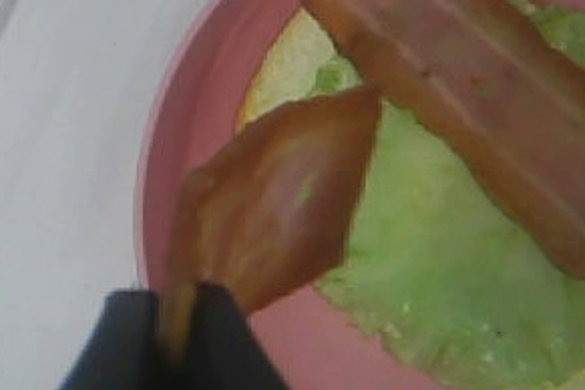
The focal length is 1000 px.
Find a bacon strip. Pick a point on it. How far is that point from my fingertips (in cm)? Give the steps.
Where the fingertips would meet: pixel (167, 363), depth ≈ 12.0 cm
Bacon strip: pixel (569, 157), depth ≈ 27.9 cm
Forward = object depth − fingertip depth = 27.9 − 12.0 = 15.9 cm
Right of the fingertips ≈ 11.1 cm
Down from the fingertips ≈ -1.6 cm
Total distance = √(forward² + right² + down²) = √(15.9² + 11.1² + (-1.6)²) = 19.5 cm
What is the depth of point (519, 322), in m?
0.278
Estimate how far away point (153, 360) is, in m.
0.100
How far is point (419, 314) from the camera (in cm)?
28.6
